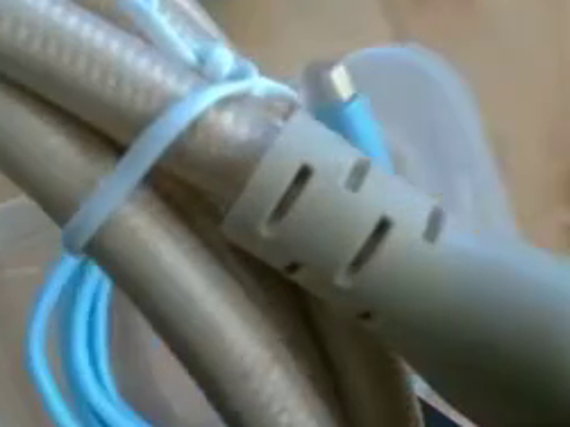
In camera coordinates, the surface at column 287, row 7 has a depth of 28.3 cm.
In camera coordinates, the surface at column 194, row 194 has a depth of 6.0 cm.
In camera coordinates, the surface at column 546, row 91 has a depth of 27.7 cm.
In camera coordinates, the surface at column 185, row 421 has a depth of 28.3 cm.
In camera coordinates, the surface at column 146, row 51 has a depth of 6.2 cm.
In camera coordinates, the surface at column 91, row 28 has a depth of 6.1 cm.
